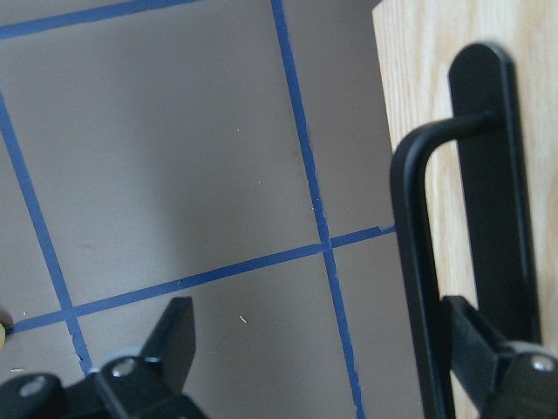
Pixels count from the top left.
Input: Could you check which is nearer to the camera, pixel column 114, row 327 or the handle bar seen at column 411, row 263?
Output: The handle bar seen at column 411, row 263.
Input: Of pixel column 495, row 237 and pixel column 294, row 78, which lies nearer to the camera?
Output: Pixel column 495, row 237.
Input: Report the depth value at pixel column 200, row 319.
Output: About 0.384 m.
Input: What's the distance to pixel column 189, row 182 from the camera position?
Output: About 0.363 m.
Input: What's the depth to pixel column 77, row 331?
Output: About 0.368 m.
